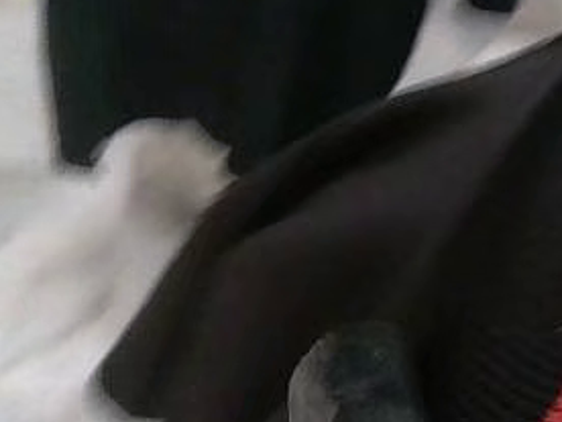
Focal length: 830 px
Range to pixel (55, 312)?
0.948 metres
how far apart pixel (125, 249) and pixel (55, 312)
0.112 metres
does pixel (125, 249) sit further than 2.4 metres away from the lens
no
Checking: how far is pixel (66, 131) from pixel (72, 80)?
0.072 metres
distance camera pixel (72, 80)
0.821 metres
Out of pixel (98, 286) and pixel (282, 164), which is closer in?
pixel (282, 164)
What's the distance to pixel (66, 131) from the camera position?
0.875 metres
